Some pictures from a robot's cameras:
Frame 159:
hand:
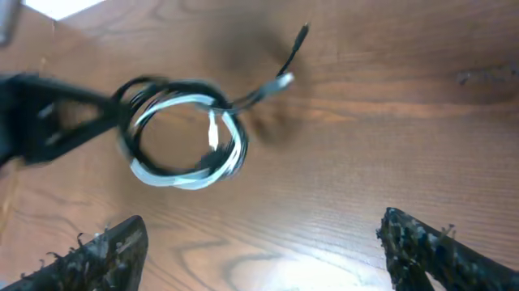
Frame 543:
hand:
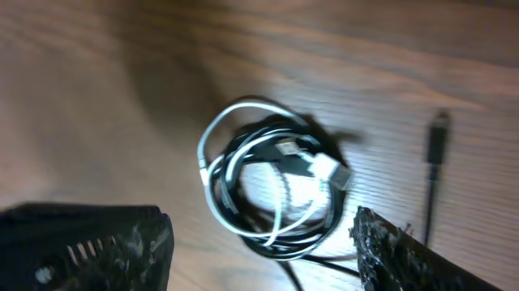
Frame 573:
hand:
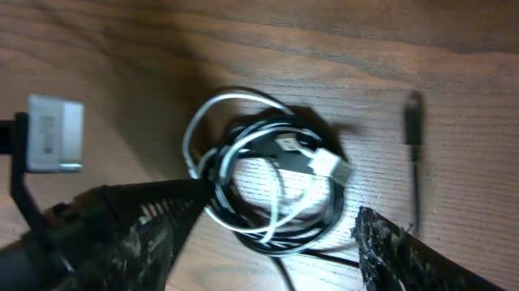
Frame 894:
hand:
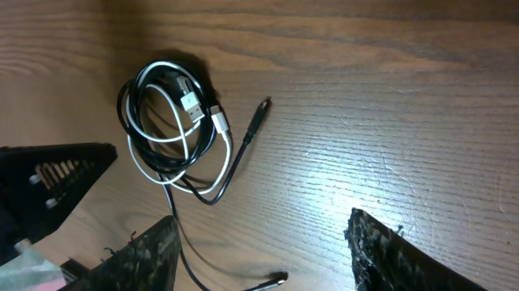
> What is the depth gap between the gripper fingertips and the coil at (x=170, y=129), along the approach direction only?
Approximately 0.182 m
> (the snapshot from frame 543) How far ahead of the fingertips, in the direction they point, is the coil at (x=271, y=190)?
Approximately 0.110 m
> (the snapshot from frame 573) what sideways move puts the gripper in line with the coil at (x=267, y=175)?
Right: 0.008 m
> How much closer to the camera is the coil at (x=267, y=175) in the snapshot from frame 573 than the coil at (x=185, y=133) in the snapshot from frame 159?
0.256 m
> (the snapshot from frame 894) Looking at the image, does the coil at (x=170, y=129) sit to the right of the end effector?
No
